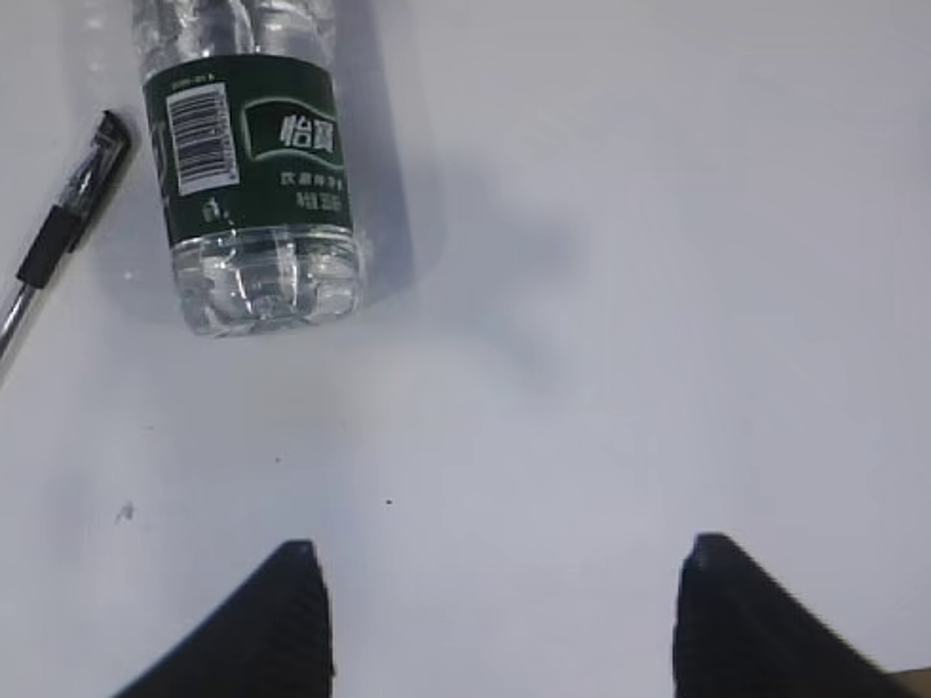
how far forward along the gripper's pointing direction is the bottle @ (251, 139) relative to the finger tips
7.7 inches
How far do I need to slide sideways to line up with the bottle @ (251, 139)?
left: 2.8 inches
how about the bottle @ (251, 139), up or down from the tool axis in the gripper cam?
up
